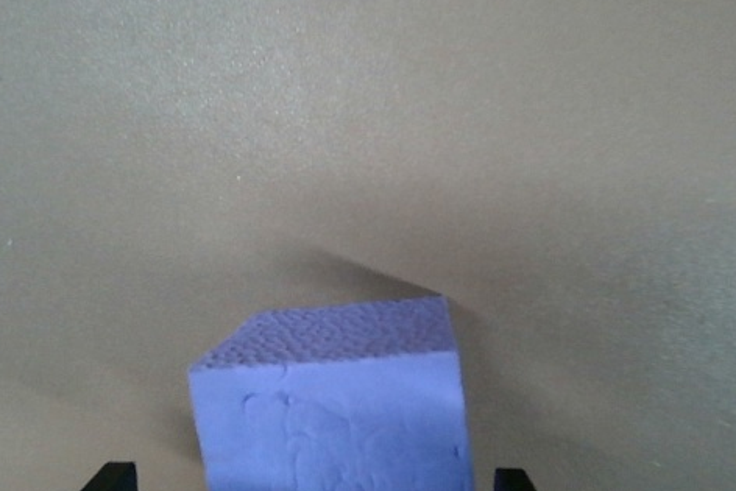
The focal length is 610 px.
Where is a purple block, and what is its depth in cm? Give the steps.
Pixel: (329, 407)
Edges: (208, 484), (468, 453)
Span in the image = sqrt((468 - 208)^2 + (484 - 453)^2) = 262 px
Real span ≈ 5.8 cm
Distance = focal length * real span / span in the image = 610 * 5.8 / 262 = 13.5 cm
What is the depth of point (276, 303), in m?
0.188
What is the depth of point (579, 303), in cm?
18.0
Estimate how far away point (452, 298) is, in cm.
18.3
